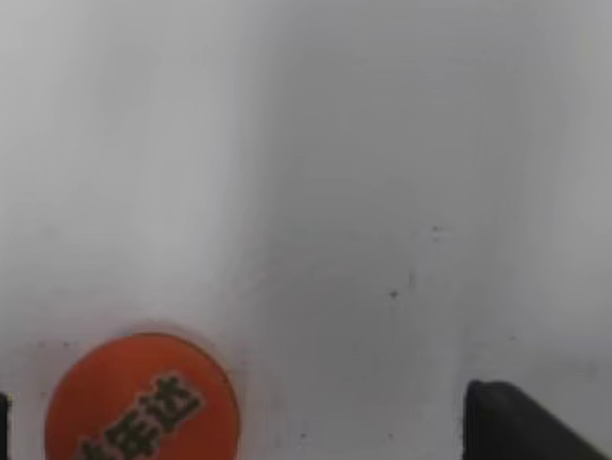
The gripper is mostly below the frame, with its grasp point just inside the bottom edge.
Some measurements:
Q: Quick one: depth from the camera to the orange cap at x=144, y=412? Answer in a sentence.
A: The orange cap at x=144, y=412 is at a depth of 14 cm.
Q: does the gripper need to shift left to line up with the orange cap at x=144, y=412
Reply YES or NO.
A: YES
